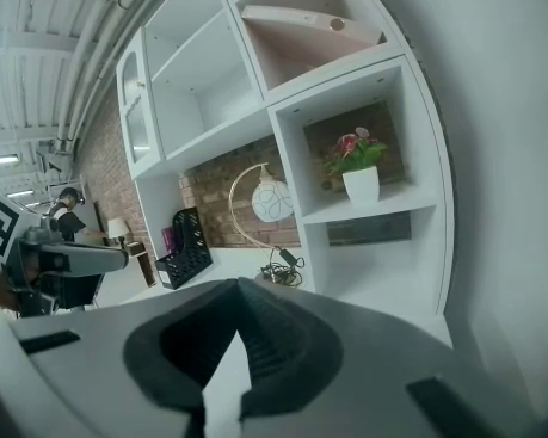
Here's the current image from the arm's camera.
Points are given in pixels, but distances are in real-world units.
Input: Between the spot at pixel <219, 255> and the spot at pixel <115, 57>, how far is it? Answer in a sentence.
Output: Measured in 3D, the distance from the spot at pixel <115, 57> to the spot at pixel <219, 255> is 191.3 cm.
Input: The spot at pixel <114, 208> is it farther from camera than the spot at pixel <219, 255>?
Output: yep
Input: How much distance lies between the spot at pixel <114, 208> and the spot at pixel <108, 90>, point to point? Answer in a sentence.
Output: The distance separating the spot at pixel <114, 208> and the spot at pixel <108, 90> is roughly 134.9 cm.
Input: Has the spot at pixel <214, 55> got more than 20 cm of space between it and the camera?
Output: yep
